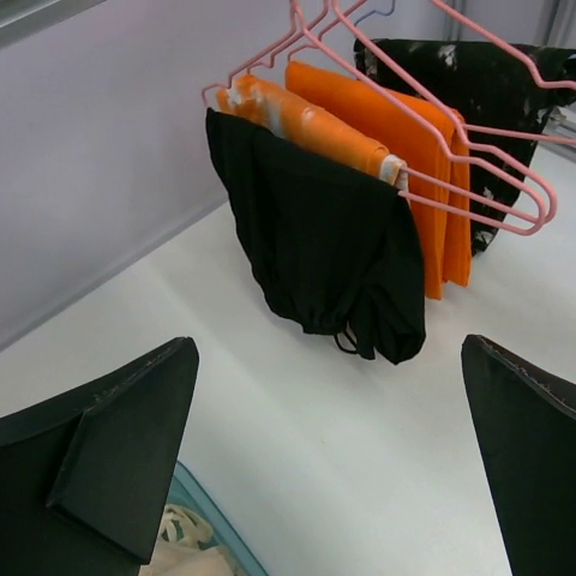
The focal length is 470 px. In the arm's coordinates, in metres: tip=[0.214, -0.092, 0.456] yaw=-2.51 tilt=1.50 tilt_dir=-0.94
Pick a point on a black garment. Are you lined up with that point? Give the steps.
Black garment: pixel (327, 233)
Spot straight below the gripper: (377, 547)
Gap right in the image: about -0.023 m
Gap up in the image: about 0.226 m
Image right, in the arm's axes = (cos(yaw), sin(yaw)) = (cos(-2.51), sin(-2.51)) = (-0.807, -0.590)
Image up, in the arm's axes = (-sin(yaw), cos(yaw)) = (0.590, -0.807)
Move = gap right * image right + gap up * image up = -0.023 * (-0.807, -0.590) + 0.226 * (0.590, -0.807) = (0.152, -0.169) m
Goal = tip + move = (0.214, -0.092) + (0.152, -0.169) = (0.366, -0.261) m
Length of the move = sqrt(0.152^2 + (-0.169)^2) = 0.227 m
Lined up (within 0.02 m)? 0.227 >= 0.02, so no
